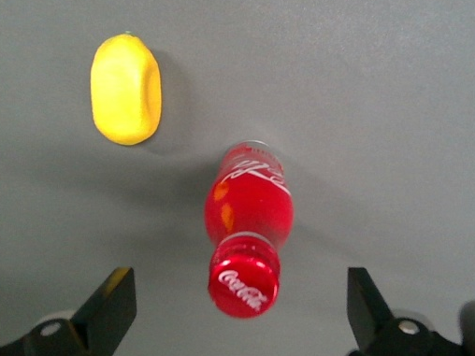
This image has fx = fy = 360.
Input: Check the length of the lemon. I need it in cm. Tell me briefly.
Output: It comes to about 7.8 cm.
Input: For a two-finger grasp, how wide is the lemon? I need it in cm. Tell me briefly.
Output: It measures about 4.8 cm.
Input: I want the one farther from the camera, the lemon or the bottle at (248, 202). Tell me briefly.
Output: The lemon is further.
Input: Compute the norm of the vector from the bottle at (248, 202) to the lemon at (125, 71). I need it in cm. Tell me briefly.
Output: I get 13.5 cm.
